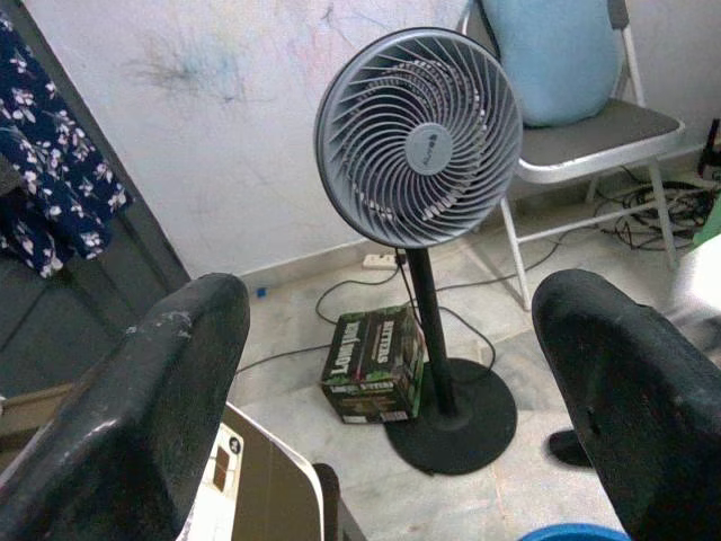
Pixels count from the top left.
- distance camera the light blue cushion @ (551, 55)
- 106.0 centimeters
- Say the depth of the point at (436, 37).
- 52.0 centimeters
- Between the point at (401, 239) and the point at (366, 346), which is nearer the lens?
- the point at (401, 239)
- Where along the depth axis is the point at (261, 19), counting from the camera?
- 110.3 centimeters
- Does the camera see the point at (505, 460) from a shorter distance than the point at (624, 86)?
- yes
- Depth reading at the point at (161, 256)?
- 132.3 centimeters
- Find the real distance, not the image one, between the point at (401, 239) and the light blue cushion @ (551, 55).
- 76.0 centimeters
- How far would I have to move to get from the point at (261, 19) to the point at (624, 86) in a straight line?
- 94.3 centimeters
